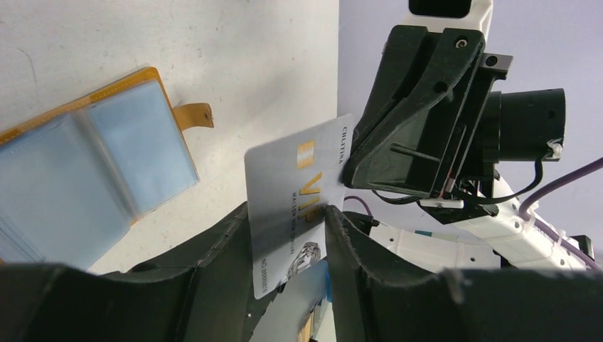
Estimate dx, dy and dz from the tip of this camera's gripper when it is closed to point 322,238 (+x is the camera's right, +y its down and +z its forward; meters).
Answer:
(0.017, 0.018, 0.019)

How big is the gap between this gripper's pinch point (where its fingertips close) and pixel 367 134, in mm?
55

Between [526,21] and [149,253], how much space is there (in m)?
0.669

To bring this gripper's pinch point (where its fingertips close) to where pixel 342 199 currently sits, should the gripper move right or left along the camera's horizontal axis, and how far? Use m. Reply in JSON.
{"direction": "right", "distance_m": 0.027}

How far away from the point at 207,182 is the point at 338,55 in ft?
1.563

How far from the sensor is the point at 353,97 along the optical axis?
2.346ft

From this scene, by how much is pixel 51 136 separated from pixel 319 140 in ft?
0.541

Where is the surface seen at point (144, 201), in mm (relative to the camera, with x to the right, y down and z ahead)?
(-124, 21, 245)

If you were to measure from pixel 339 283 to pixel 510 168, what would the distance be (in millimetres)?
704

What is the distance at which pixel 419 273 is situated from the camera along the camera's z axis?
68 mm

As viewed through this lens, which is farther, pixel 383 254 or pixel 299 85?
pixel 299 85

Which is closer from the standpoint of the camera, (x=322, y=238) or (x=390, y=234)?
(x=322, y=238)

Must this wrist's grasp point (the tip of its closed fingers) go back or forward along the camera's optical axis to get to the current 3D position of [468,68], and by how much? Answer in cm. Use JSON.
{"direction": "forward", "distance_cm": 2.7}

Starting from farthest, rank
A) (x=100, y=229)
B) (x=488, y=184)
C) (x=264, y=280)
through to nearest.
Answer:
(x=488, y=184) → (x=100, y=229) → (x=264, y=280)

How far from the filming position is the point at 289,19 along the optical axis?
0.432 m

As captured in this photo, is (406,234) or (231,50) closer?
(231,50)

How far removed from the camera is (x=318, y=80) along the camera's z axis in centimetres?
58.2

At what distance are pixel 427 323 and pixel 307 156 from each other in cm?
9.3

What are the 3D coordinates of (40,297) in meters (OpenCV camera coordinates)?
(-0.026, 0.012, 0.031)

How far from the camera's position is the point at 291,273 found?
0.542ft

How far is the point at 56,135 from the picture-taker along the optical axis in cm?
18.2

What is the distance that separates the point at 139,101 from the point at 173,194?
8.4 cm

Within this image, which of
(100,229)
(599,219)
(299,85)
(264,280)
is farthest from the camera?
(599,219)

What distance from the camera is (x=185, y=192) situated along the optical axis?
30.6 centimetres

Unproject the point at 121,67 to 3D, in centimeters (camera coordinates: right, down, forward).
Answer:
(-12.8, -7.7, 21.9)

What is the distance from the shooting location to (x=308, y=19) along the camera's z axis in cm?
48.7

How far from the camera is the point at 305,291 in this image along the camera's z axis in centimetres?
75.1
